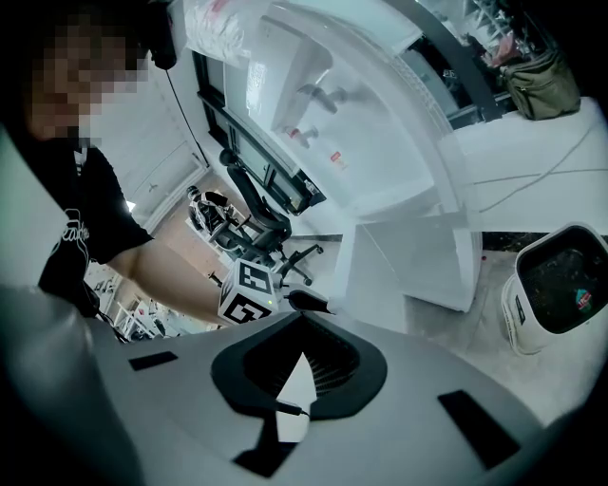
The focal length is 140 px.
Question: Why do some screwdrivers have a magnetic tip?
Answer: The magnet holds a steel screw on the tip so it is easier to put in place.

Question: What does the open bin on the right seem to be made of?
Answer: White plastic, it seems.

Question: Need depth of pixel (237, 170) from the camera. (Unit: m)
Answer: Maybe 0.97 meters.

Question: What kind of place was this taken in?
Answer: An indoor office or lab-like room.

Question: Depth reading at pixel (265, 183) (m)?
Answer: It's roughly 2.34 meters from the lens.

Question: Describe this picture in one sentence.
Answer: A wide fisheye view shows a person with a blurred face in a dark T-shirt reaching toward a device with a black-and-white marker cube, with office chairs, a white counter, a green bag and an open bin around.

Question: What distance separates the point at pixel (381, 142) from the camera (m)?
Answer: Approximately 0.20 meters.

